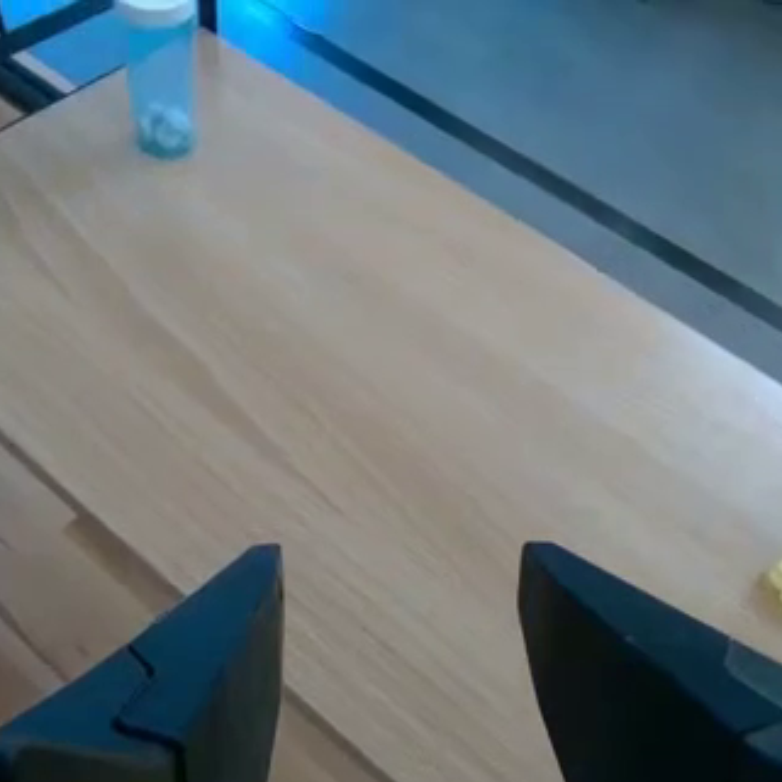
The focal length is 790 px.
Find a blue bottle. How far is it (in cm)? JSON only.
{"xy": [154, 49], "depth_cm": 27.4}
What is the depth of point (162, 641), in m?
0.075
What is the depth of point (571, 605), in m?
0.087
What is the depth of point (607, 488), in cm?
25.1
